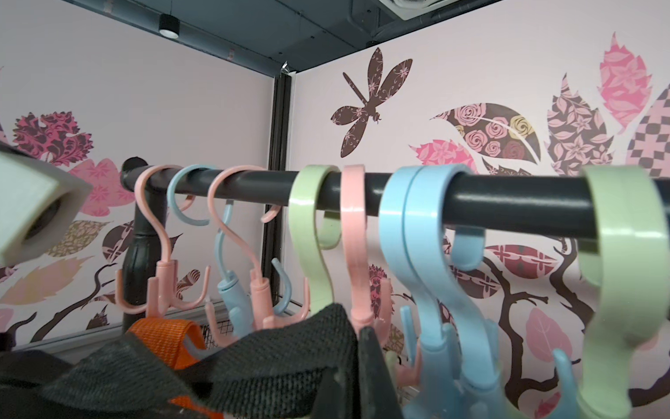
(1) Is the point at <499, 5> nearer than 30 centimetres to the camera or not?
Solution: no
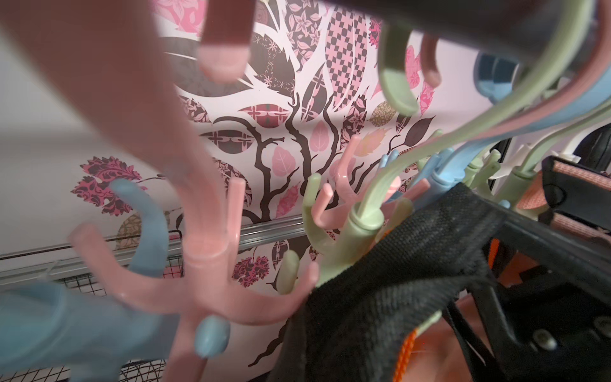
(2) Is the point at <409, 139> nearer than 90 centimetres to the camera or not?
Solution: yes
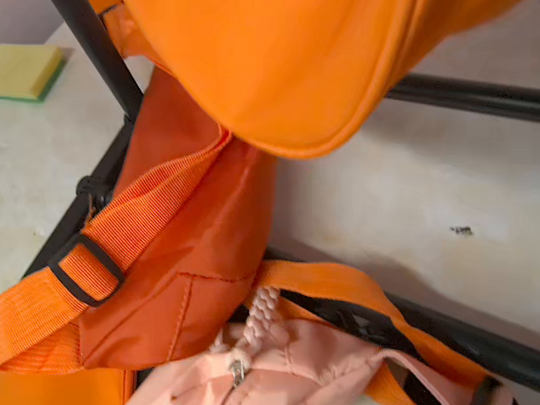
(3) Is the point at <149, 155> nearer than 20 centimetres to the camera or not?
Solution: no
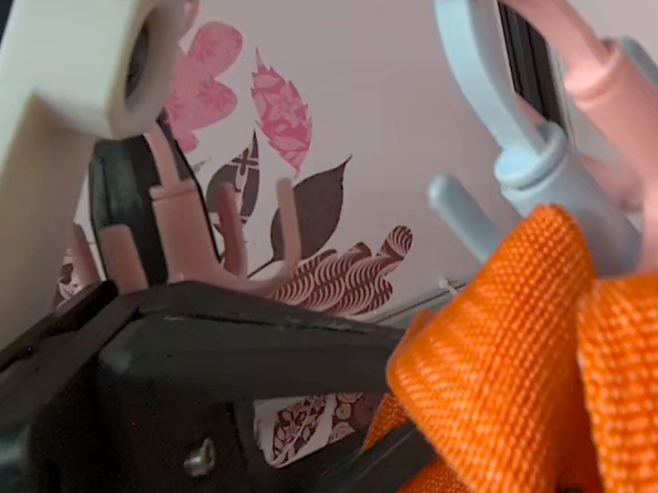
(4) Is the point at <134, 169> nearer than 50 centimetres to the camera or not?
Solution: yes
